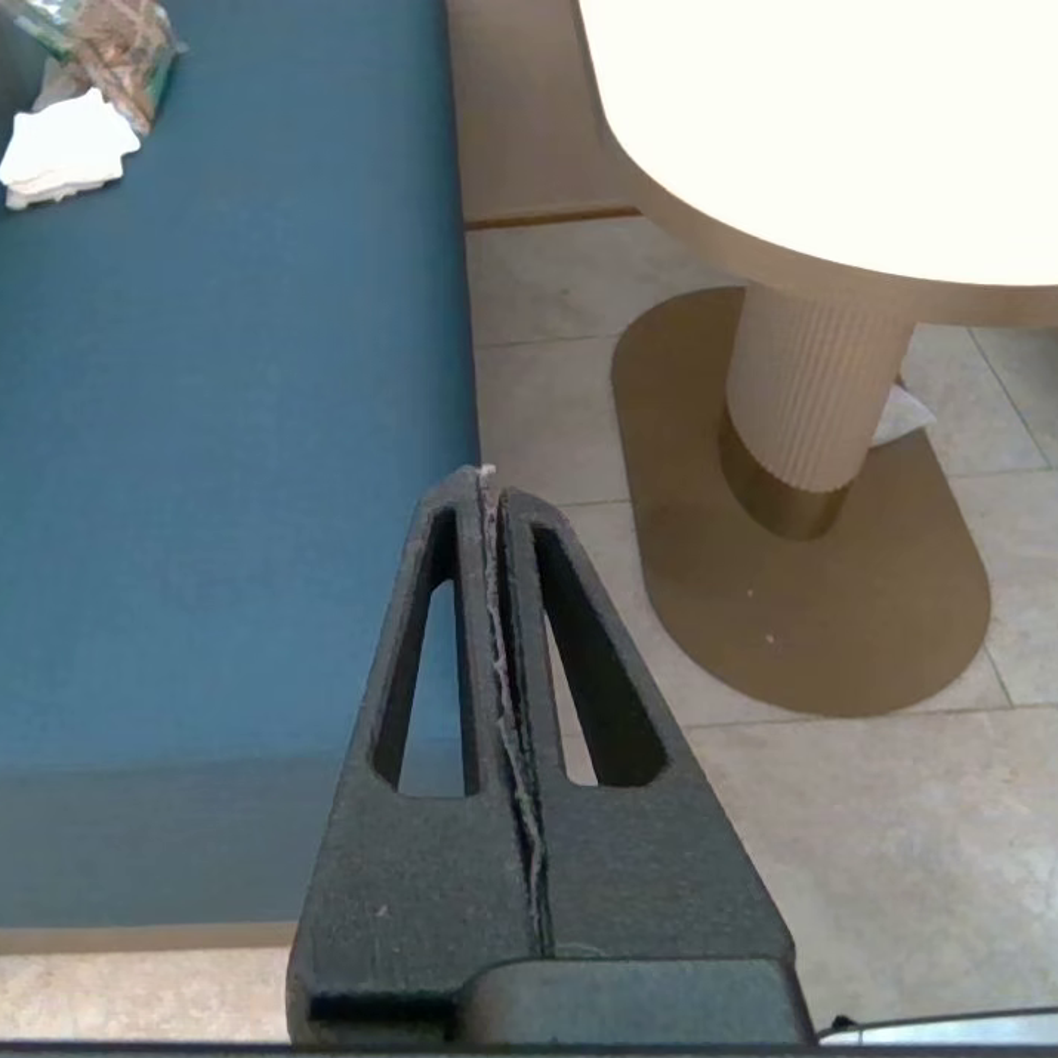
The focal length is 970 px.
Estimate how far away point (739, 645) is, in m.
1.110
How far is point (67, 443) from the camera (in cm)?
74.4
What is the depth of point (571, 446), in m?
1.335
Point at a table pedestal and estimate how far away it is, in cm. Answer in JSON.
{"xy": [816, 579], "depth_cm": 115.7}
